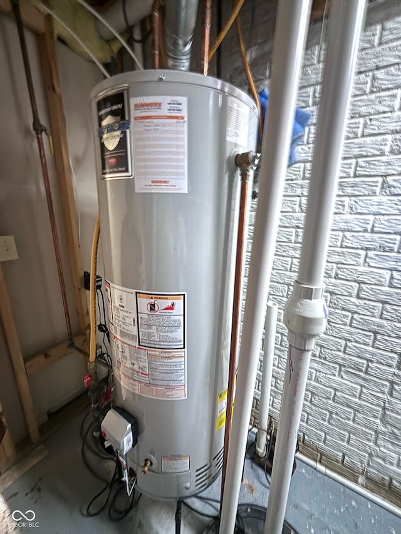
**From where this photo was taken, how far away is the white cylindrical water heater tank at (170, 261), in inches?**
About 32.4 in

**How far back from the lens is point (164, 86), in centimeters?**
About 73.1 cm

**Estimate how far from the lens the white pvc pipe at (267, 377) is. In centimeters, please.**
About 119.5 cm

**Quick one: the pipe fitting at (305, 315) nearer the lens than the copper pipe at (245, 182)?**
Yes

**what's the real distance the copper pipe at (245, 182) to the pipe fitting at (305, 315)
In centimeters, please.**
About 40.8 cm

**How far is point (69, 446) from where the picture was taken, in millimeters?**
About 1388 mm

